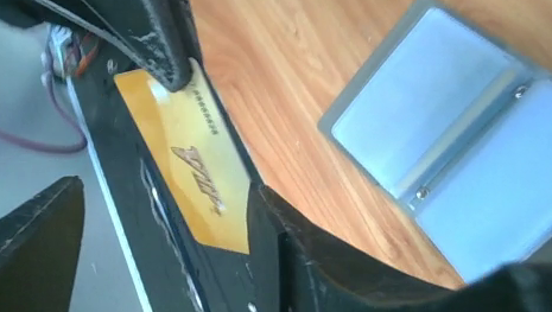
| the tan-gold credit card located at <197, 165> distance from viewpoint | 19.7 centimetres |
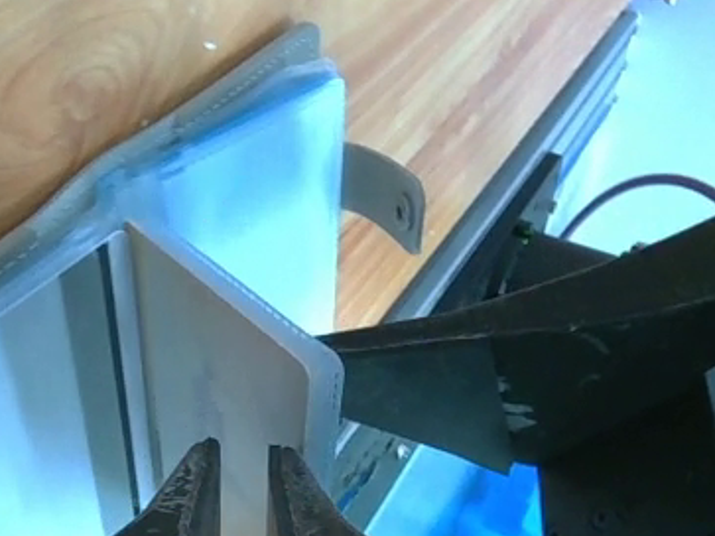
| the surface at <499, 14> distance from viewpoint | 37.3 centimetres |
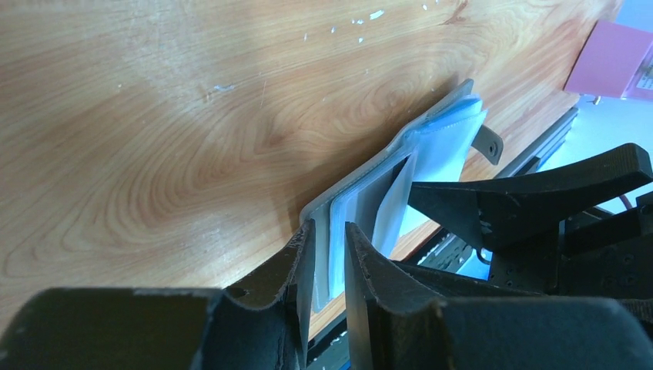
| the card located at <391, 212> distance from viewpoint | 20.2 centimetres |
